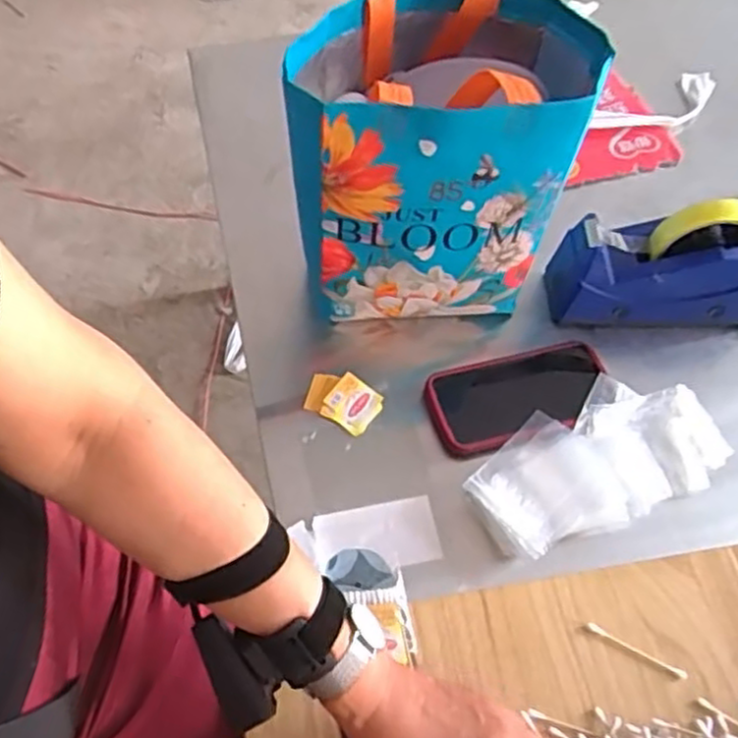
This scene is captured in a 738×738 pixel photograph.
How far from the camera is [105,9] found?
1720 mm

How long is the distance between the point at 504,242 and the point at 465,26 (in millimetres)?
185

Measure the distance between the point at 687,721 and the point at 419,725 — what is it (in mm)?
224

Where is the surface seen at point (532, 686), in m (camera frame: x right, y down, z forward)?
(0.115, 0.228, 0.512)

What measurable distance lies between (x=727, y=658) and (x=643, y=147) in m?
0.593

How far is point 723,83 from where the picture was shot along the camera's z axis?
3.163 ft

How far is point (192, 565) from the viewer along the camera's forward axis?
0.381 m

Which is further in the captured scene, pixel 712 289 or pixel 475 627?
pixel 712 289

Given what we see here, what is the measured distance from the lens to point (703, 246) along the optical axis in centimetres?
70.0

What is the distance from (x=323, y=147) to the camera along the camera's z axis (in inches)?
22.12

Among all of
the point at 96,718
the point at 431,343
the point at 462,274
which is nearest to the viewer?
the point at 96,718

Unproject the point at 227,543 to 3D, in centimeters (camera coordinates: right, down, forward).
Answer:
(-7.8, 9.6, 37.9)

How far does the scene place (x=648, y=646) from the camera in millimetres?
539

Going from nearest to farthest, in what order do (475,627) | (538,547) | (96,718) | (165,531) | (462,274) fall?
(165,531) < (96,718) < (475,627) < (538,547) < (462,274)

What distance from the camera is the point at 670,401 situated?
2.315ft

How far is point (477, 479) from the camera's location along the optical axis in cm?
62.6

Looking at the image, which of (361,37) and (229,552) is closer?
(229,552)

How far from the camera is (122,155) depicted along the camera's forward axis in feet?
4.878

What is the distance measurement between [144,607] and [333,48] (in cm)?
48.2

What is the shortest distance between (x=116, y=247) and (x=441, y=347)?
872 millimetres

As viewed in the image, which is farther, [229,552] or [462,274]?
[462,274]

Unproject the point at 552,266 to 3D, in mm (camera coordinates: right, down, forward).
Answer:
(179, -99, 746)

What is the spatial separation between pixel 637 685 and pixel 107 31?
1.742m
